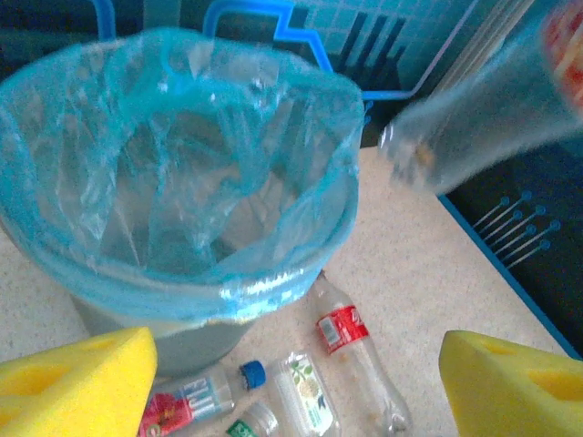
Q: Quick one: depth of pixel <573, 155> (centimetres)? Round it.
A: Somewhere near 62 cm.
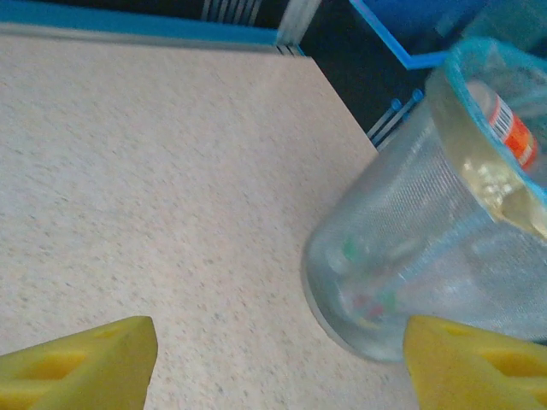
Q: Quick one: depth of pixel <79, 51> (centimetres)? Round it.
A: Somewhere near 49 cm.
